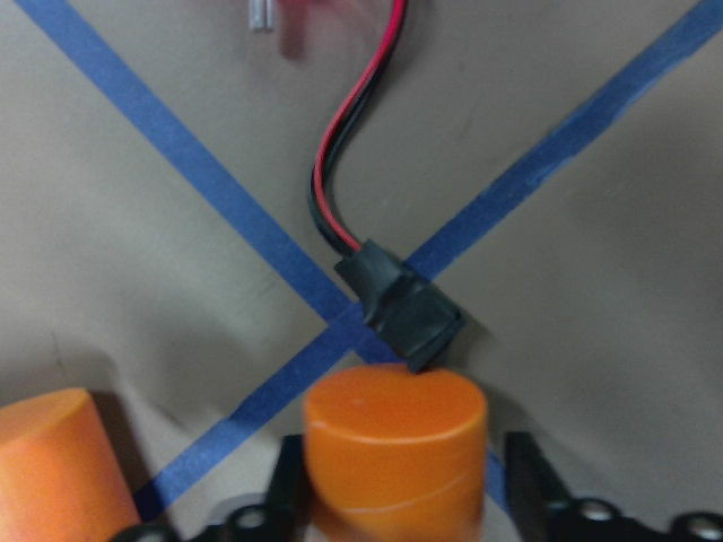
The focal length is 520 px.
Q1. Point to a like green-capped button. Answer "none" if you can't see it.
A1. none

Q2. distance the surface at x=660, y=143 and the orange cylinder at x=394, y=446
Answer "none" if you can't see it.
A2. About 113 millimeters

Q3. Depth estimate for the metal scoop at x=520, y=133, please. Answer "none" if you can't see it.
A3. none

